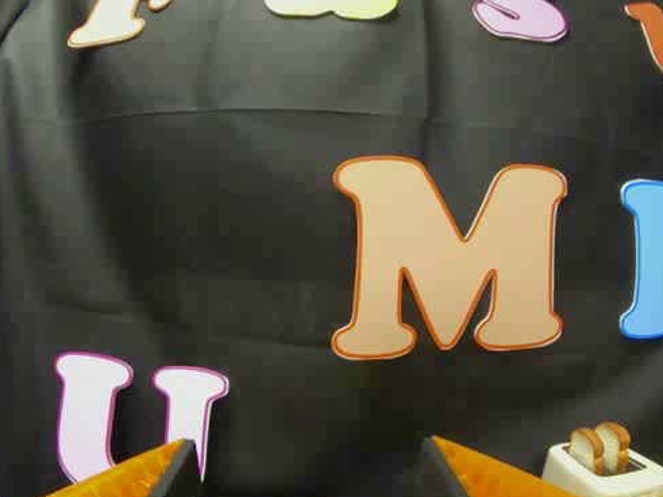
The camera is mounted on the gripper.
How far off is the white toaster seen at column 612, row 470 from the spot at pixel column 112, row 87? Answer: 99.4 cm
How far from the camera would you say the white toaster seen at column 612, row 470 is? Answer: 39.2 cm
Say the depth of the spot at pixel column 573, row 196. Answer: 59.7 cm
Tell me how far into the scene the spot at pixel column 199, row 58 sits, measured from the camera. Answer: 64.1 cm
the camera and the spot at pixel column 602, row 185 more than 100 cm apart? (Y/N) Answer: N
